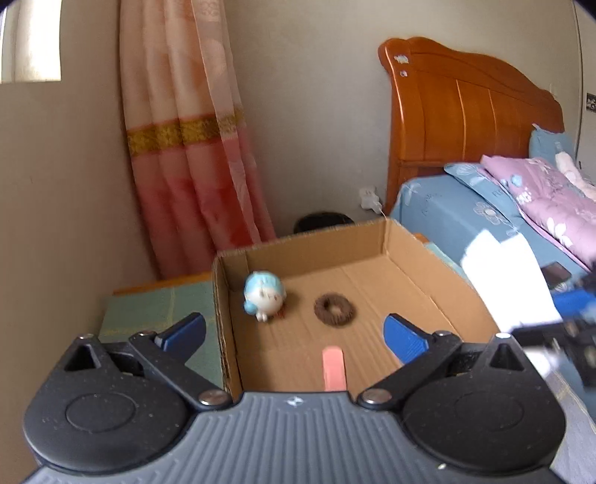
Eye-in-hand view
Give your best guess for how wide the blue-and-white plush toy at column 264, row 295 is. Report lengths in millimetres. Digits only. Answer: 50
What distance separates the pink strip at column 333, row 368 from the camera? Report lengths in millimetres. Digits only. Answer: 251
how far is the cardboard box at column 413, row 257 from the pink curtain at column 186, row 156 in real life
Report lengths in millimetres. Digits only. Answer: 542
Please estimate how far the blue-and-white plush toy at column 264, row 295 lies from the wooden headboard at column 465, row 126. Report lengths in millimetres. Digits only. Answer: 1223
